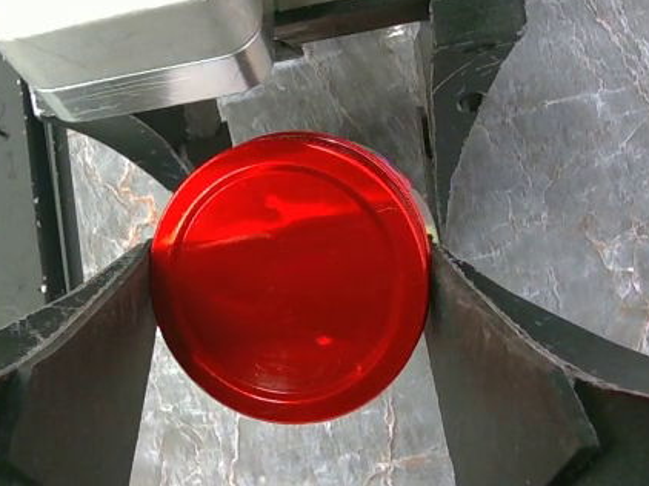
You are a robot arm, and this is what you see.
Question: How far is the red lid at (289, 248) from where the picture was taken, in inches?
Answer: Looks like 5.1 in.

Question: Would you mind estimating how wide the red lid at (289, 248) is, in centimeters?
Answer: 6.1 cm or so.

